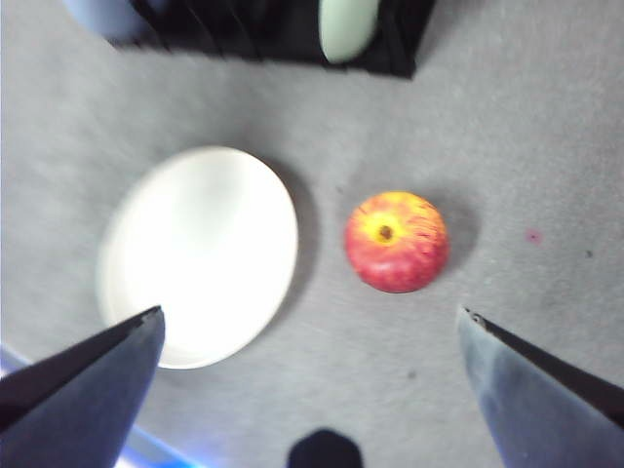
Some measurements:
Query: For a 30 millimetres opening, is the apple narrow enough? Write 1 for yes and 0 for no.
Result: 0
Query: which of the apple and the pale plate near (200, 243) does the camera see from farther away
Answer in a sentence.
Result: Given the apple and the pale plate near (200, 243), the farther one from the lens is the pale plate.
